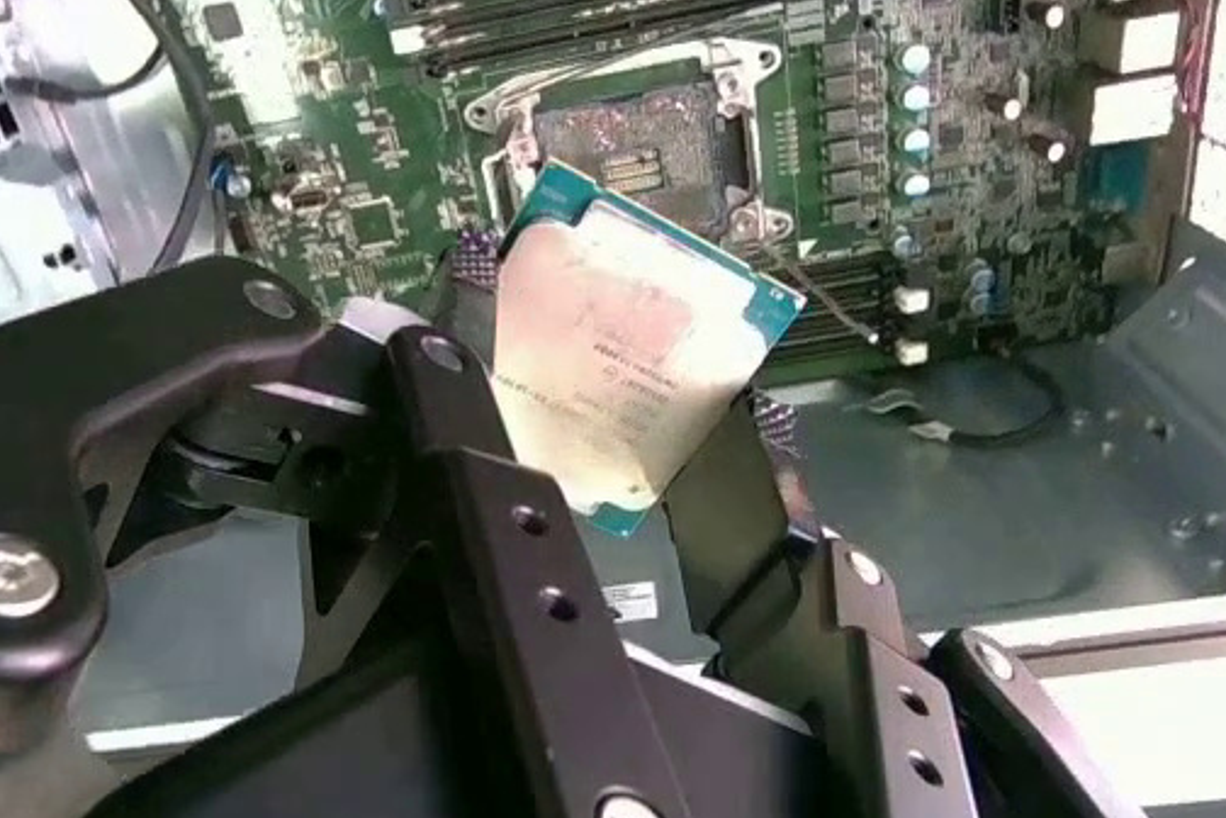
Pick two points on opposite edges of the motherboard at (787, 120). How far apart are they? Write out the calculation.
Physical span ≈ 29.8 cm
Edge pixels: (217, 120), (1171, 120)
Span in pixels = 1171 − 217 = 954 px
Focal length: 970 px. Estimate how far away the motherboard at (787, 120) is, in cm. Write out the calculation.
Distance = focal length × physical span ÷ span in pixels = 970 × 29.8 ÷ 954 = 30.3 cm
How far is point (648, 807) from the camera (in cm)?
6.5
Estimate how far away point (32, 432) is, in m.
0.074
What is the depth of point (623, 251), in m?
0.138
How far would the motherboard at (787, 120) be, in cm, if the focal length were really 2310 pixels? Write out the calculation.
Distance = focal length × physical span ÷ span in pixels = 2310 × 29.8 ÷ 954 = 72.2 cm
